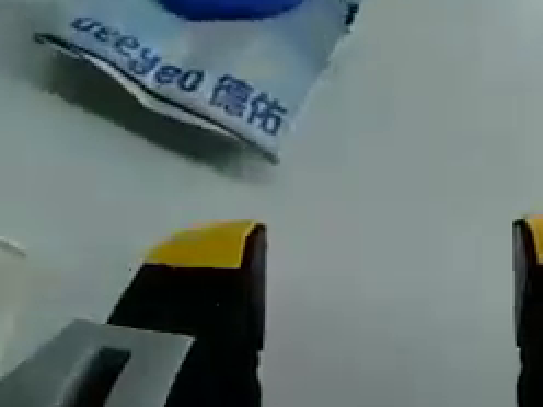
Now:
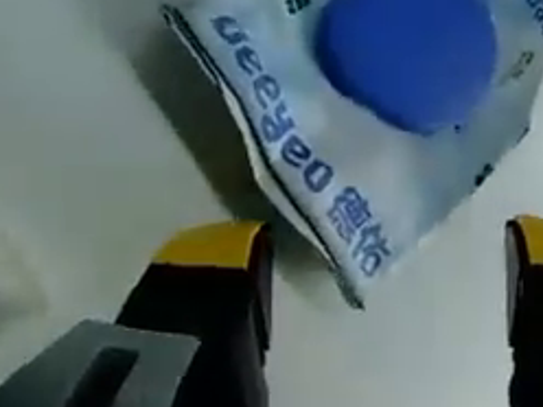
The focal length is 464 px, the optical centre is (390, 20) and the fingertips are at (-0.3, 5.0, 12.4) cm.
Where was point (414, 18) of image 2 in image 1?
out of view
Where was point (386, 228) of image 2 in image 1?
[273, 92]
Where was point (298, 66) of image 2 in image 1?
[155, 21]
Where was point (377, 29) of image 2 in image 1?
out of view
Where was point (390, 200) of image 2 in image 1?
[268, 71]
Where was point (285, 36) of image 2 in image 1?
[135, 6]
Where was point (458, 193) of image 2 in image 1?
[332, 38]
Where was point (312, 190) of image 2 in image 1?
[189, 91]
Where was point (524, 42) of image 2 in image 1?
out of view
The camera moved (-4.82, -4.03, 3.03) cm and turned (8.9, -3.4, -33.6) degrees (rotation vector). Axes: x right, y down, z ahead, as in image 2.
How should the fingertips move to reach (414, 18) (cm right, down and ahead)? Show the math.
Same point in image 1: out of view, so can't triangulate
Depth ≈ 19.3 cm
Right of the camera = (x - centre x) · depth / focal length = (414 - 390) · 19.3 / 464 = 1.0 cm
Down from the camera = (y - centre y) · depth / focal length = (18 - 20) · 19.3 / 464 = -0.1 cm
Offset = (right, down, depth) - fingertips = (1.0, -0.1, 19.3) - (-0.3, 5.0, 12.4) = (1.3, -5.1, 6.9) cm
Between the fingers? no
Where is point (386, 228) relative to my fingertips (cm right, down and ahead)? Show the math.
Same point in image 1: (273, 92)
Lens distortion: too large to triangulate
Depth ≈ 13.6 cm
Right of the camera ≈ -0.1 cm
Down from the camera ≈ 6.6 cm
Offset = (right, down, depth) - fingertips = (-0.1, 6.6, 13.6) - (-0.3, 5.0, 12.4) = (0.2, 1.6, 1.2) cm
Between the fingers? maybe
